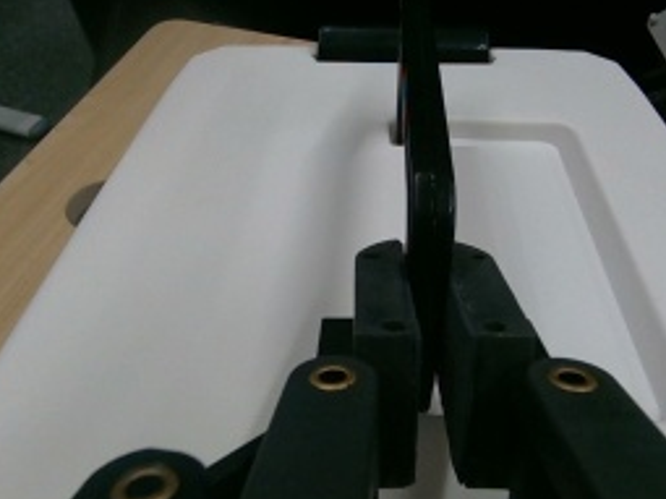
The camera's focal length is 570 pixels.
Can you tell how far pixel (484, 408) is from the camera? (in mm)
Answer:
approx. 76 mm
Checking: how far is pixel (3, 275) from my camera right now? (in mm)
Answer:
approx. 388 mm
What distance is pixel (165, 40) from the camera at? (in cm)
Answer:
approx. 56.3 cm
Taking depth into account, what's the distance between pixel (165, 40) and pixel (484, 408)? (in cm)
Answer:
approx. 56.7 cm
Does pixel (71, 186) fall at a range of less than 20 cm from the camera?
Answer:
no
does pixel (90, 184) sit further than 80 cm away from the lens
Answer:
no
